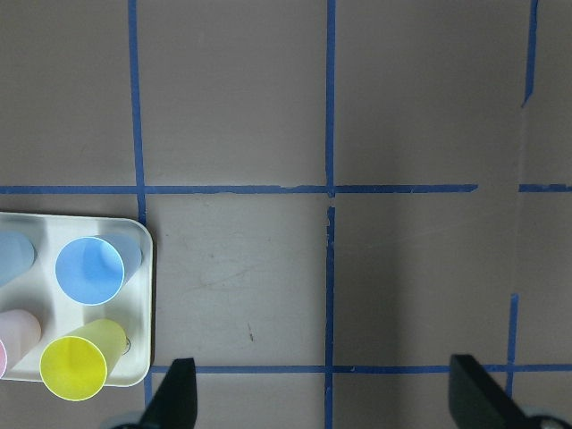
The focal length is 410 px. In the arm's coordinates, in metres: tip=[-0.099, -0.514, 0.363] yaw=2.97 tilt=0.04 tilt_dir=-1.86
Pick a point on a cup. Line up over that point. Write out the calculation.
Cup: pixel (94, 265)
Where the gripper would land: (299, 240)
Offset right in the image ≈ -0.249 m
Offset up in the image ≈ -0.022 m
Image right, in the arm's axes = (cos(yaw), sin(yaw)) = (cos(2.97), sin(2.97)) = (-0.985, 0.171)
Image up, in the arm's axes = (-sin(yaw), cos(yaw)) = (-0.171, -0.985)
Move = offset right × image right + offset up × image up = -0.249 × (-0.985, 0.171) + (-0.022) × (-0.171, -0.985) = (0.249, -0.021) m
Target = tip + move = (-0.099, -0.514) + (0.249, -0.021) = (0.150, -0.535) m
Distance to move = √(0.249² + (-0.021)²) = 0.250 m
Lined up already (within 0.02 m)? 0.250 ≥ 0.02, so no
